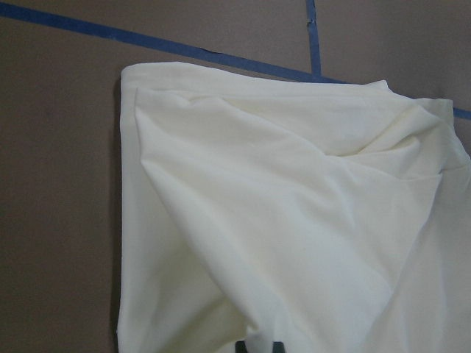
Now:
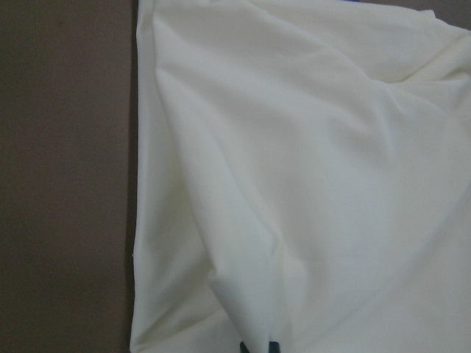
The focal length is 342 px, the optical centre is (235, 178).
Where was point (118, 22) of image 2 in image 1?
[100, 109]
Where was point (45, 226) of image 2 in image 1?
[32, 302]
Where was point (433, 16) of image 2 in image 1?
[386, 88]
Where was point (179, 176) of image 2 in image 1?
[154, 250]
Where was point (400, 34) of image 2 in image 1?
[355, 107]
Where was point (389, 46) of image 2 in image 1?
[345, 119]
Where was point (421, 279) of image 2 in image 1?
[372, 331]
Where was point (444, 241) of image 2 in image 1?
[394, 295]
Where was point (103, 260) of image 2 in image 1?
[85, 331]
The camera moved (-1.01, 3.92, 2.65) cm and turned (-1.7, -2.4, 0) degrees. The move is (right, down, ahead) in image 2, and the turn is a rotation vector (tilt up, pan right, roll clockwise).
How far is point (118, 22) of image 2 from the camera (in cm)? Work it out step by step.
In image 1: (100, 109)
Lens distortion: small
With the camera's turn undone = (100, 109) rotated by (1.7, 2.4, 0) degrees = (115, 100)
Disparity in y = 100 - 22 = 78 px
Pixels from centre = 100 - 178 = -78 px
Depth = (focal length * move down - pixels from centre * move ahead) / disparity = (342 * 3.92 - (-78) * 2.65) / 78 = (1340.64 - (-206.7)) / 78 = 1547.34 / 78 = 19.8 cm
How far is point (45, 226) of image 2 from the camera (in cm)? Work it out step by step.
In image 1: (32, 302)
Lens distortion: small
With the camera's turn undone = (32, 302) rotated by (1.7, 2.4, 0) degrees = (53, 288)
Disparity in y = 288 - 226 = 62 px
Pixels from centre = 288 - 178 = 110 px
Depth = (focal length * move down - pixels from centre * move ahead) / disparity = (342 * 3.92 - 110 * 2.65) / 62 = (1340.64 - 291.5) / 62 = 1049.14 / 62 = 16.9 cm
